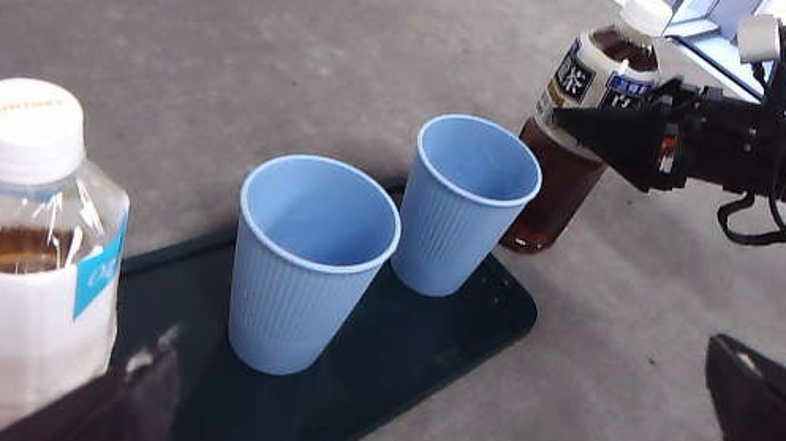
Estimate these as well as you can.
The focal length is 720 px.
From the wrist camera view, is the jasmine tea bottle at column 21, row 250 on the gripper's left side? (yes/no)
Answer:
yes
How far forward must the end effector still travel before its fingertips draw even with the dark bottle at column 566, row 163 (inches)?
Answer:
14.9
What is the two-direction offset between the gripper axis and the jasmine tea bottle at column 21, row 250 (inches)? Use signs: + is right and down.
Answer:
[-5.1, 1.0]
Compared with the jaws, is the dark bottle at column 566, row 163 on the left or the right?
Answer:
right
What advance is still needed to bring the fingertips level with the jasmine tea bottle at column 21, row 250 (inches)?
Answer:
3.7
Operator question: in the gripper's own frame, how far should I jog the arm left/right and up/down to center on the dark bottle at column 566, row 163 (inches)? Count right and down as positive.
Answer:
[3.4, 3.6]
